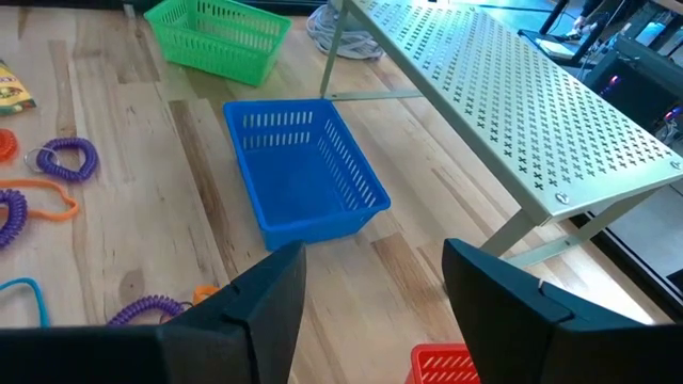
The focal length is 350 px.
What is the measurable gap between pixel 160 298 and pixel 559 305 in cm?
25.7

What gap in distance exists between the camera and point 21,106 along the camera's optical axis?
0.329 metres

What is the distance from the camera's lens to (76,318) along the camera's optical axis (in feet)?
0.758

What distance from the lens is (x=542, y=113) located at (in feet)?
1.010

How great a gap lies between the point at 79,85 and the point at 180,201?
199 mm

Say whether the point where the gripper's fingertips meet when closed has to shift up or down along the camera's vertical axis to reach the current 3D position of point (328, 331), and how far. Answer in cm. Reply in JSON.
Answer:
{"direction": "down", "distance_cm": 9.1}

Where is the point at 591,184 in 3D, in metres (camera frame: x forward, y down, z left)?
(0.251, -0.005, -0.178)

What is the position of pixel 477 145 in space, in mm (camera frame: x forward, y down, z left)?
(256, -34, -95)

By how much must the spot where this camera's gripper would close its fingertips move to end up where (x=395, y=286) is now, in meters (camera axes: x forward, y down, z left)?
(0.202, 0.067, -0.031)

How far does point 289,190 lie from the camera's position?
1.153 feet

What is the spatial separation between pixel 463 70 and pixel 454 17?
13.9cm

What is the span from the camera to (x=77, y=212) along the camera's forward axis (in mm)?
280

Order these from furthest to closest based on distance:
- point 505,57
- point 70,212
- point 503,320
1. point 505,57
2. point 70,212
3. point 503,320

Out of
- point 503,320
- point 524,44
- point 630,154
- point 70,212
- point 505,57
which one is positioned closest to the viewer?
point 503,320

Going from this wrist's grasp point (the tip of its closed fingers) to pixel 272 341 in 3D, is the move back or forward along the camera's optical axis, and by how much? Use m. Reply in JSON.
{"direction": "back", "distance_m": 0.038}

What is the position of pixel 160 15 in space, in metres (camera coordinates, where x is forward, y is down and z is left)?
(0.420, -0.216, 0.231)

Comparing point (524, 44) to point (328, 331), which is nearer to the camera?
point (328, 331)

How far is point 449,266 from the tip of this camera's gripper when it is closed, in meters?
0.021

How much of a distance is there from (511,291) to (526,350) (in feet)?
0.036

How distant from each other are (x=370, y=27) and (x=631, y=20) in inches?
130.30

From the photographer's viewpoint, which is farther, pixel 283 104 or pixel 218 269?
pixel 283 104

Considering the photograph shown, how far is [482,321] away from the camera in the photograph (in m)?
0.081

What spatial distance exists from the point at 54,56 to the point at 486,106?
1.562 feet

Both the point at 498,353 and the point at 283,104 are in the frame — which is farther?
the point at 283,104

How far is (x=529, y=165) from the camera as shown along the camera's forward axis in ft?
0.804

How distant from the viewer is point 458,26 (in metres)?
0.405

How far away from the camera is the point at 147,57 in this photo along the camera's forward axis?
1.441 ft
